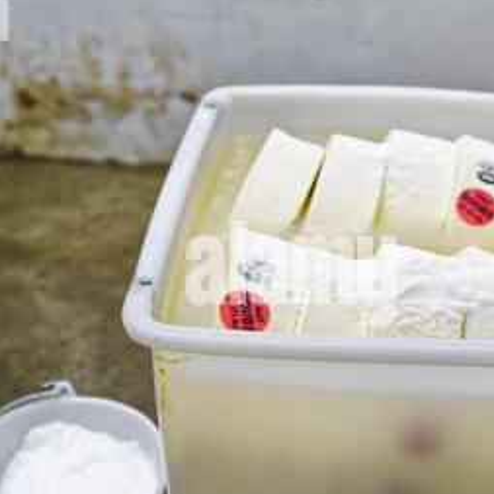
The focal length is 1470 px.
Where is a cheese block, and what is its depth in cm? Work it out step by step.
Location: (489, 196)
Endpoints: (487, 247), (491, 143)
Size in the image = √((491 - 487)² + (247 - 143)²) = 104 px
True size ≈ 17.0 cm
Distance from the camera = focal length × true size / size in the image = 1470 × 17.0 / 104 = 240.3 cm
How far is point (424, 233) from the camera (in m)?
2.429
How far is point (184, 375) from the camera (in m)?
2.058
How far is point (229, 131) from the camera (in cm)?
264.9
